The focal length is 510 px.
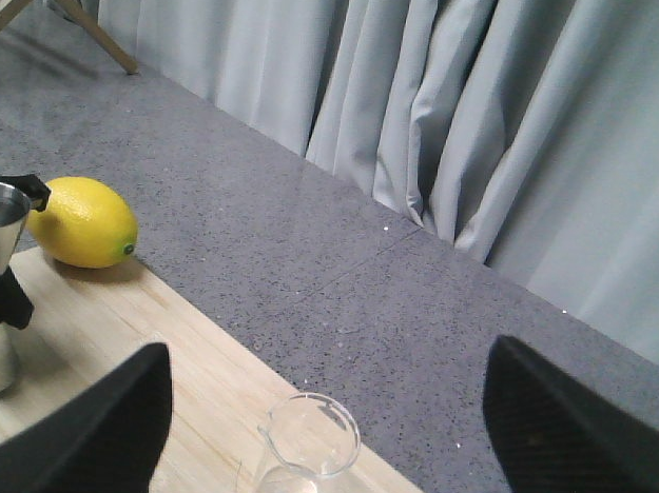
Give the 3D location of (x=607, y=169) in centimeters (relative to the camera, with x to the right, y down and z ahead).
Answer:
(28.2, -7.9, 52.3)

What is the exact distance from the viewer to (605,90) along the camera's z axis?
506mm

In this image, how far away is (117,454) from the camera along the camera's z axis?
0.257 ft

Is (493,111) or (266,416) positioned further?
(493,111)

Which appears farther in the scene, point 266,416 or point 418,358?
point 418,358

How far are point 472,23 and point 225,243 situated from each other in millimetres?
330

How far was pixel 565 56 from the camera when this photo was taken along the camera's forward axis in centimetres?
47.9

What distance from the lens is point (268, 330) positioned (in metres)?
0.429

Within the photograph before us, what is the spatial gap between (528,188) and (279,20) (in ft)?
1.255

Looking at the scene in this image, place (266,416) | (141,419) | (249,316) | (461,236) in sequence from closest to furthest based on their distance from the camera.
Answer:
1. (141,419)
2. (266,416)
3. (249,316)
4. (461,236)

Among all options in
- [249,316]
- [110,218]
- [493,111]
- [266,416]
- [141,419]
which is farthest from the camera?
[493,111]

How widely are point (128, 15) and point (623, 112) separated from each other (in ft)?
2.455

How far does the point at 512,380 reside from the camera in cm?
9.5

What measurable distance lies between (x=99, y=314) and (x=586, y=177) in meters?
0.479

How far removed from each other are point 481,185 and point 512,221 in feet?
0.187

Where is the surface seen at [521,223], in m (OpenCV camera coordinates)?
(0.221, -0.026, 0.594)

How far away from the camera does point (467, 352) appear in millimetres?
467

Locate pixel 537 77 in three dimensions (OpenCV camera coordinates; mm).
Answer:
(210, -171, 519)

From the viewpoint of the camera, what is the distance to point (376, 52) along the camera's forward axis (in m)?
0.598

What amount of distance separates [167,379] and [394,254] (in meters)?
0.488

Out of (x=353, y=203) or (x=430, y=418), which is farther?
(x=353, y=203)

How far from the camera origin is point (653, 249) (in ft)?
1.624

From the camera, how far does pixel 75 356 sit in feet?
1.114
